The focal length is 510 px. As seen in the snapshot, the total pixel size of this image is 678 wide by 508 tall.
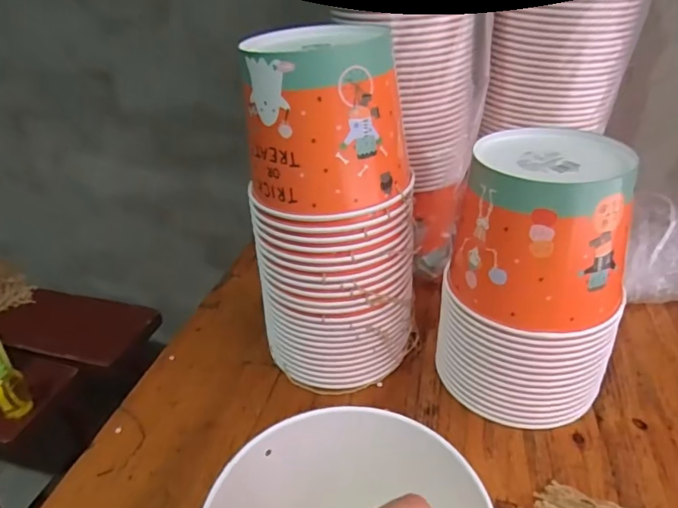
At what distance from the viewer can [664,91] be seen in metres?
0.745

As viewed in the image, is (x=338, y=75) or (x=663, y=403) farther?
(x=663, y=403)

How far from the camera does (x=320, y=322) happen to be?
0.502 m

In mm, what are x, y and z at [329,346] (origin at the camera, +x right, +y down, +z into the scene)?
(-9, 92, 512)

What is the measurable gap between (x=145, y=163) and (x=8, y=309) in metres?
0.400

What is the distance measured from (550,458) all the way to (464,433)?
0.254 feet

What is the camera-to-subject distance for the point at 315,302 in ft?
1.613

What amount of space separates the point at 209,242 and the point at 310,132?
729 millimetres

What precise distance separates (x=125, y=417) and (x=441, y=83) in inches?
19.33

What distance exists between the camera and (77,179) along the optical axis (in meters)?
1.094

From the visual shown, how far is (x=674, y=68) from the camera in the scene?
2.387 ft

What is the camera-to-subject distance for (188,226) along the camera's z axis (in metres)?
1.102

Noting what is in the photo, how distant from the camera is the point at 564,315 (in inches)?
16.89

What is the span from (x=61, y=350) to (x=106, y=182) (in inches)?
14.48

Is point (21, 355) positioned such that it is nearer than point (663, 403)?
No

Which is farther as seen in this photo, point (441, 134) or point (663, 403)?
point (441, 134)

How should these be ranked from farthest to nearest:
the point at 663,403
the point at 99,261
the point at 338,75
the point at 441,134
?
the point at 99,261 → the point at 441,134 → the point at 663,403 → the point at 338,75

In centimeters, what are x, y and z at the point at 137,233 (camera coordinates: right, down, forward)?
(-44.0, -4.4, 112.4)

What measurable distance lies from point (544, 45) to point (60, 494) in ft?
2.217

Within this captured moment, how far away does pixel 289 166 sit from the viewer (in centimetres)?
43.2

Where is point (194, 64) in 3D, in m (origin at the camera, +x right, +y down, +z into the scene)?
(-0.268, -0.352, 0.951)

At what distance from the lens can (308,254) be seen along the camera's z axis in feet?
1.534

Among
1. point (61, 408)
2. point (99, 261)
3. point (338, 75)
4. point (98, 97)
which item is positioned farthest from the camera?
point (99, 261)
